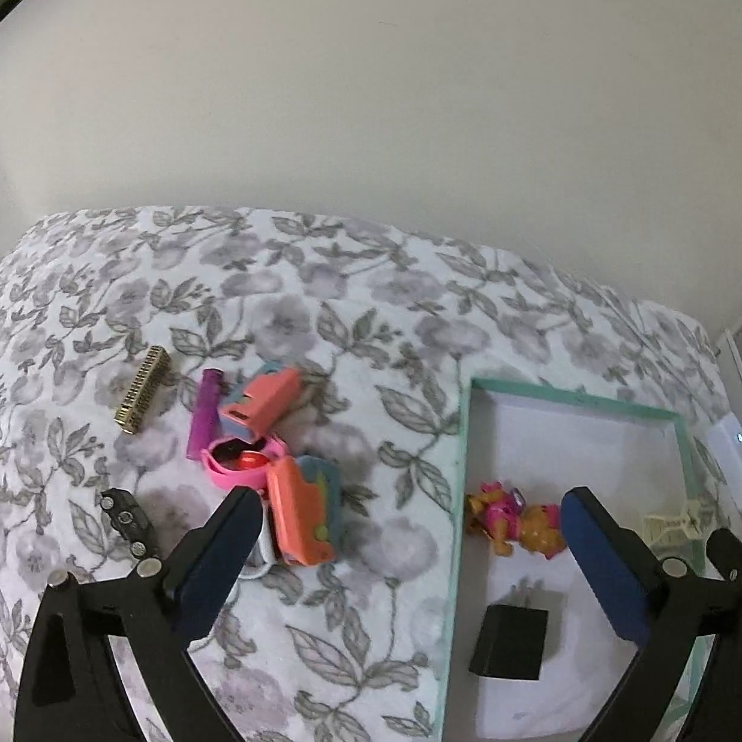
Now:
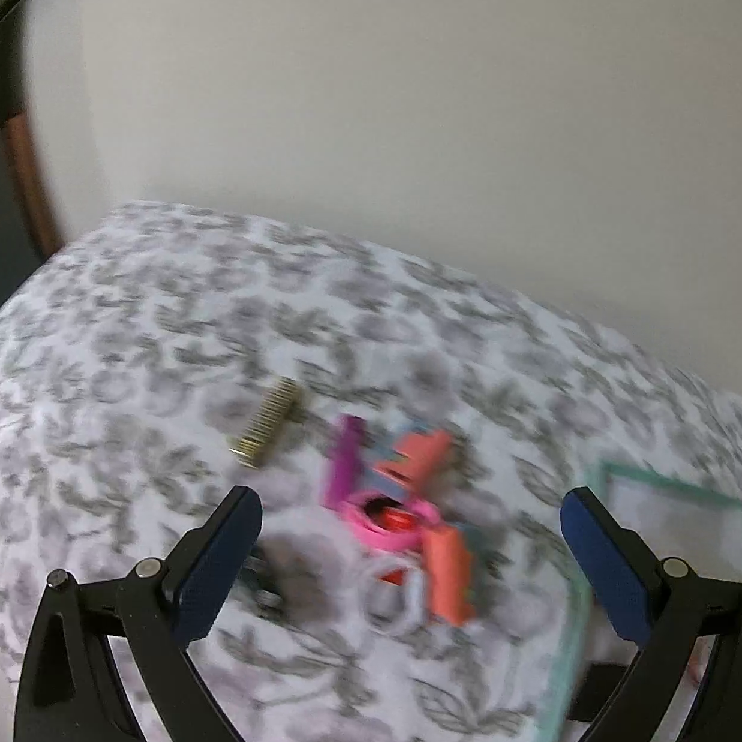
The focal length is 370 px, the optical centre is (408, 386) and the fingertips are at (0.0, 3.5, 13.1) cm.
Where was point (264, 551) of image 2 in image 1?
[141, 507]
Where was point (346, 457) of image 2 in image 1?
[206, 409]
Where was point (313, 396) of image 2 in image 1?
[183, 359]
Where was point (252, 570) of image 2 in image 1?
[128, 523]
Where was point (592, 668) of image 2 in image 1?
[489, 611]
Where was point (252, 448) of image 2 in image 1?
[126, 415]
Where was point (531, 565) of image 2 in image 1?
[402, 499]
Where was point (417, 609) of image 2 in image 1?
[265, 548]
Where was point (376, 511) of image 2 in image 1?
[235, 456]
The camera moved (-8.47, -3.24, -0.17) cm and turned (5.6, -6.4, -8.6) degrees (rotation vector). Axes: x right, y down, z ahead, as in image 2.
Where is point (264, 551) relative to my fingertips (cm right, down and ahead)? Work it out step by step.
Match in image 1: (141, 507)
Lens distortion: too large to triangulate
Depth by eye ≈ 23.0 cm
Right of the camera ≈ -10.3 cm
Down from the camera ≈ 11.7 cm
Offset = (right, down, depth) - fingertips = (-10.3, 11.7, 23.0) - (0.0, 3.5, 13.1) = (-10.3, 8.2, 9.9) cm
Between the fingers? no
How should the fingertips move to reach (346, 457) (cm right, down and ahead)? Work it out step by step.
Match in image 1: (206, 409)
Lens distortion: too large to triangulate
Depth by eye ≈ 27.3 cm
Right of the camera ≈ -4.7 cm
Down from the camera ≈ 5.4 cm
Offset = (right, down, depth) - fingertips = (-4.7, 5.4, 27.3) - (0.0, 3.5, 13.1) = (-4.7, 1.9, 14.2) cm
Between the fingers? no
